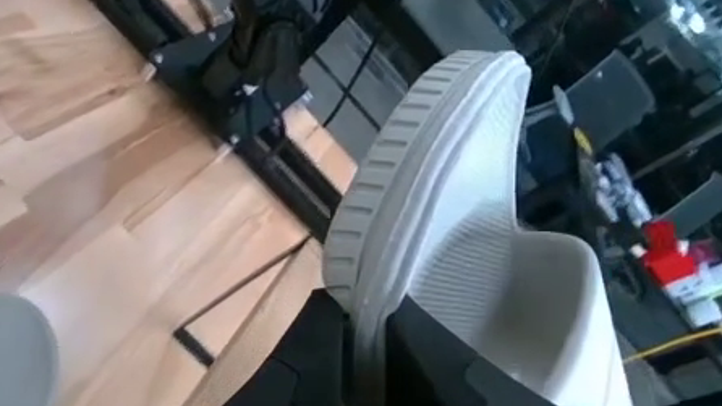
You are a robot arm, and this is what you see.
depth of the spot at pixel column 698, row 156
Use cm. around 376.8 centimeters
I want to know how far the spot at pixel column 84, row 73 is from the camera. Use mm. around 456 millimeters
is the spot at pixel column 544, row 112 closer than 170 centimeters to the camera no
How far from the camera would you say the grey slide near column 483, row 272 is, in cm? around 15.8 centimeters
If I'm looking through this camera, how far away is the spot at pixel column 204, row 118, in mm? around 534 millimeters
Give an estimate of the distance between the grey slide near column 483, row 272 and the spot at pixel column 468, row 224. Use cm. around 1.6 centimeters
